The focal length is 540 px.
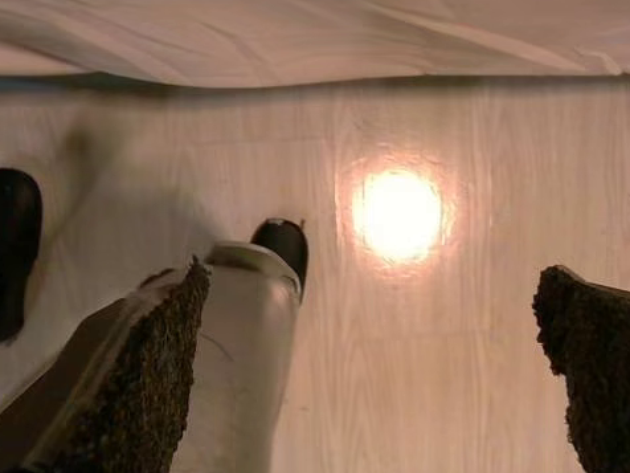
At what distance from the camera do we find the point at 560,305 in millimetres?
98

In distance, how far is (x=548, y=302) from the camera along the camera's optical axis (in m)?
0.103

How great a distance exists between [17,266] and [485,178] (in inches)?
21.59

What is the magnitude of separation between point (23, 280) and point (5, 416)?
24.08 inches

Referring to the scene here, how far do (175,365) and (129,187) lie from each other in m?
0.567

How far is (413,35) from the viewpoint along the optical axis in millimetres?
336

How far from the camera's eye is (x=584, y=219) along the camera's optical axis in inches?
25.64

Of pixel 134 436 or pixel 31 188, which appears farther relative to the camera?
pixel 31 188

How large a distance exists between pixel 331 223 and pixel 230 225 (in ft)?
0.391

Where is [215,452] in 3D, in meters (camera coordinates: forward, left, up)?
(0.116, 0.022, -0.048)

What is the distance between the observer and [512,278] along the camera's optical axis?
652mm

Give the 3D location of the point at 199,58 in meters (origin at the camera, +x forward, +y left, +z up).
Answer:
(0.348, 0.076, 0.115)

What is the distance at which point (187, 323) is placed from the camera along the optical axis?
0.098 metres

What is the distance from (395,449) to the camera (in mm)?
671

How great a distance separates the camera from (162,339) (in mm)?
83

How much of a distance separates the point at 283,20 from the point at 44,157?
0.420 meters

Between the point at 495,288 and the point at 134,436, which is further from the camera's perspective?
the point at 495,288

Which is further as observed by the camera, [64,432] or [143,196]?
[143,196]

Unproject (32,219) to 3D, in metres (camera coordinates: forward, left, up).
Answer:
(0.598, 0.318, 0.019)

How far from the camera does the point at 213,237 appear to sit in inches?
24.76

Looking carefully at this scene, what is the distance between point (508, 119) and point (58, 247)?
0.554 metres
